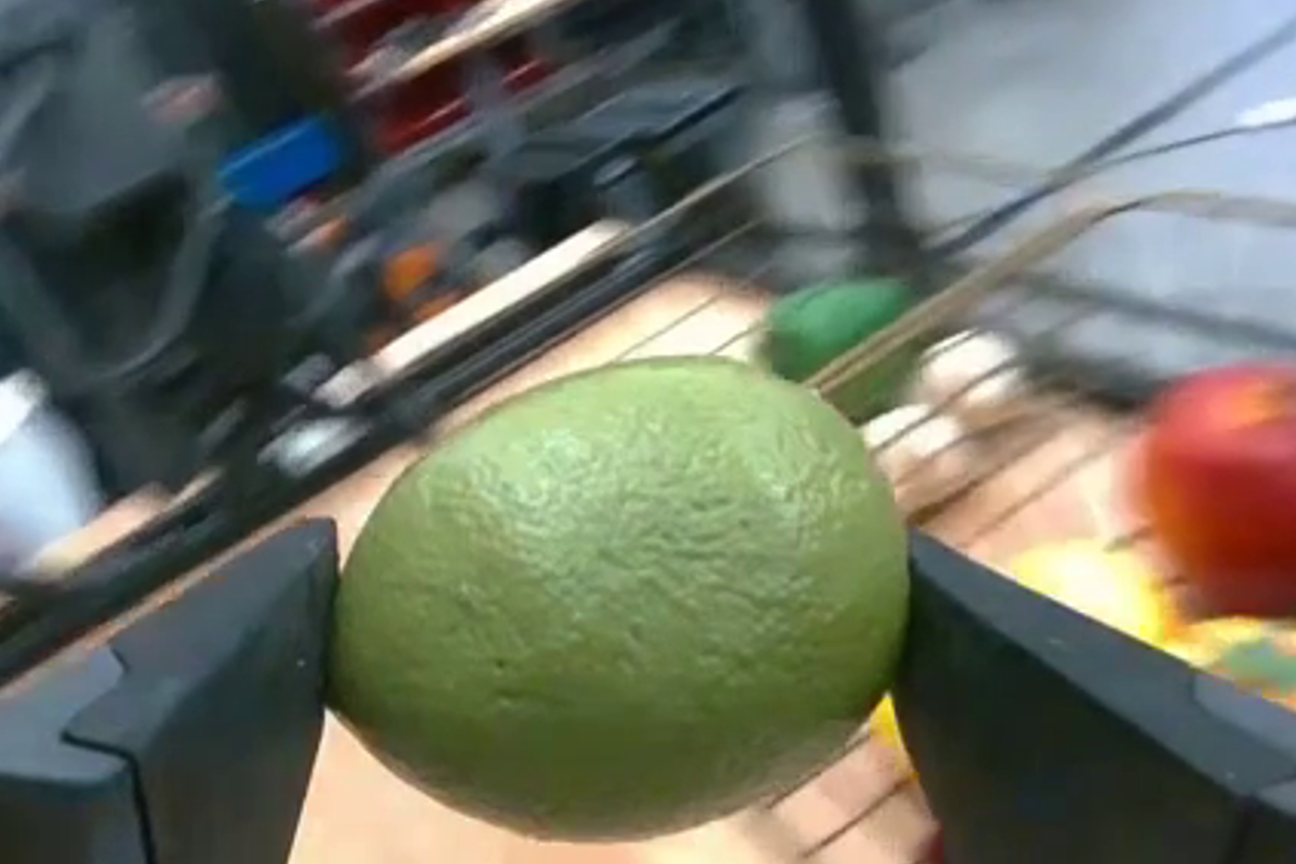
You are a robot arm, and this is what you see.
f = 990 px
Is the breadth of the green fruit at pixel 626,586 smaller than 0.026 m?
=> no
The green fruit at pixel 626,586 is how far from the camera in m? Just the number.
=> 0.084
